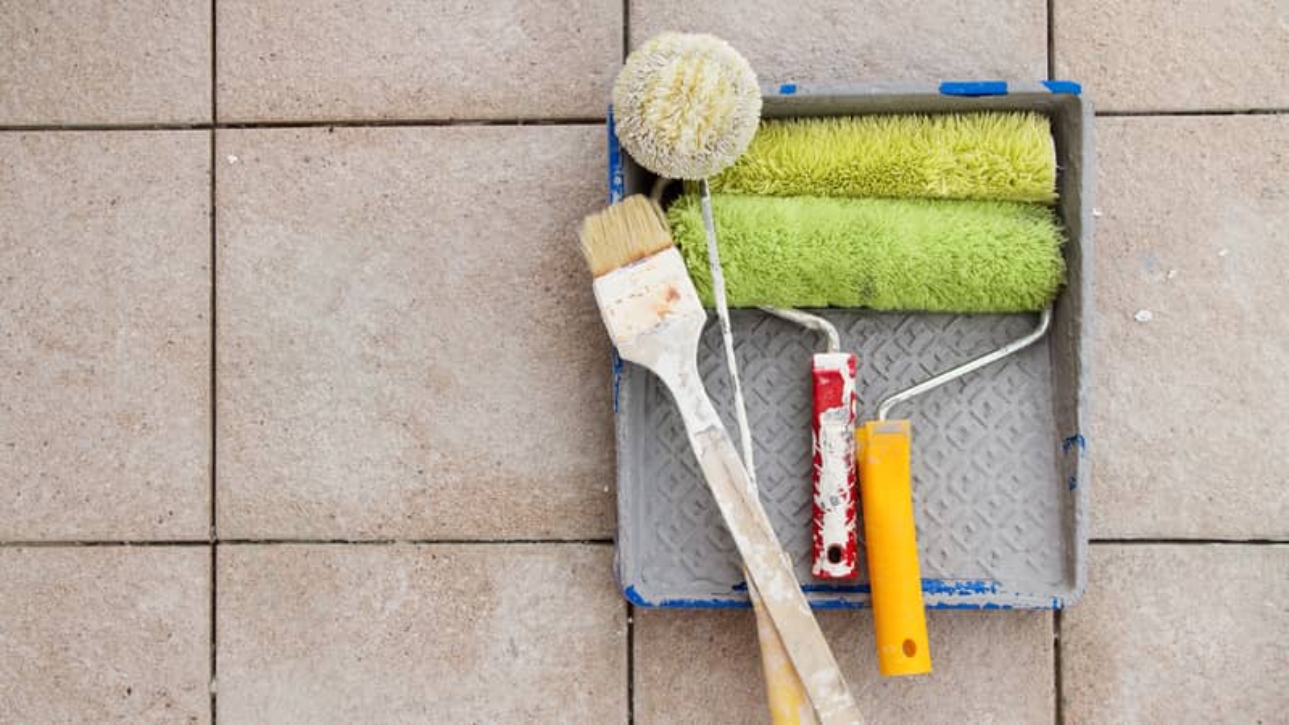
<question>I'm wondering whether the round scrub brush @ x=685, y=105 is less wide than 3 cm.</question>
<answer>No.</answer>
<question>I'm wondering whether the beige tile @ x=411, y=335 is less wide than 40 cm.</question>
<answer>Yes.</answer>
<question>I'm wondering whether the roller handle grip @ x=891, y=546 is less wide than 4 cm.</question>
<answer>Yes.</answer>
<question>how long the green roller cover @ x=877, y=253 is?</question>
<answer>I'd say 19.8 cm.</answer>
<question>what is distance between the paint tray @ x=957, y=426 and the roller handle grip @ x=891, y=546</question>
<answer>Approximately 8.6 cm.</answer>
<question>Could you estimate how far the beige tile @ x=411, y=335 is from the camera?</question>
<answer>About 83.1 cm from the camera.</answer>
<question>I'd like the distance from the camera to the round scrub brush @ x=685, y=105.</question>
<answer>The round scrub brush @ x=685, y=105 sits about 71.1 cm away.</answer>
